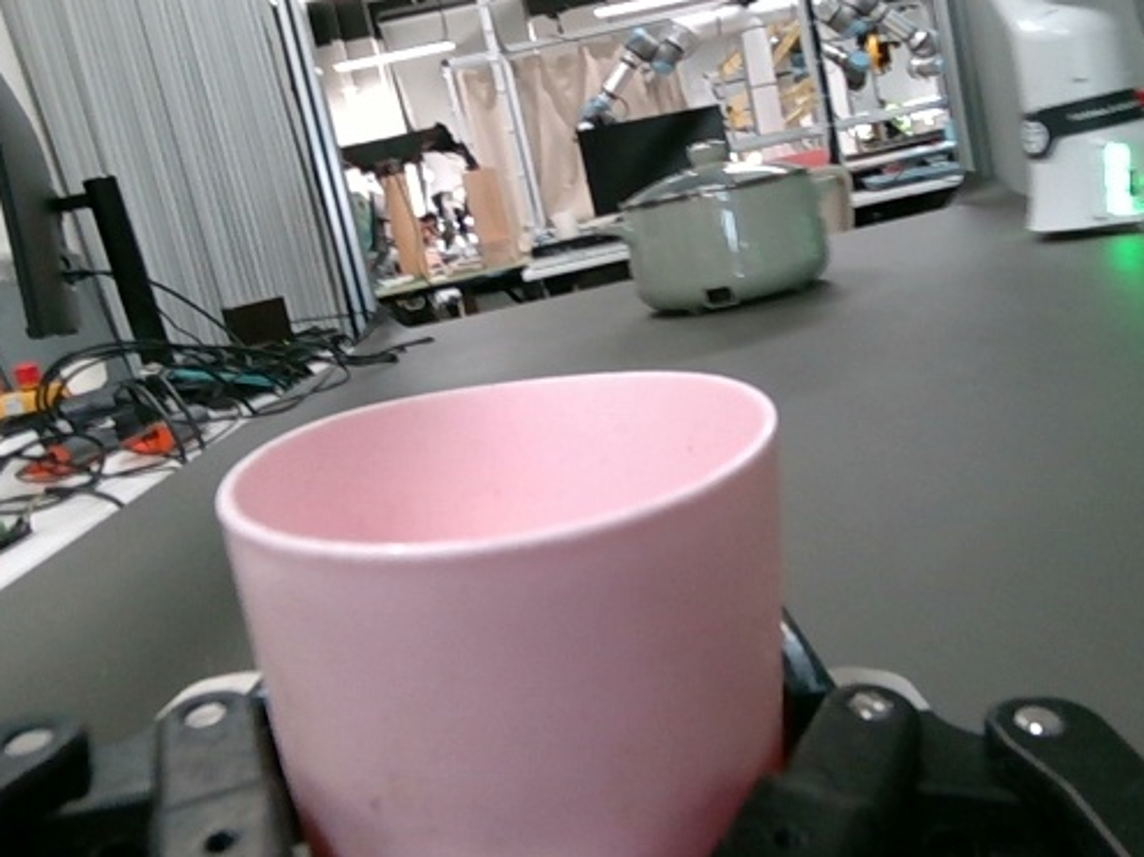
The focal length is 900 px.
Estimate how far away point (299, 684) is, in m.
0.092
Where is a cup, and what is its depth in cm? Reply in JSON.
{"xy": [511, 647], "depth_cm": 8.4}
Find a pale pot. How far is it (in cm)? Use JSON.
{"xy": [724, 239], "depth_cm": 101.3}
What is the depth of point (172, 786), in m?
0.097
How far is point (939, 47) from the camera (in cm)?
166.9
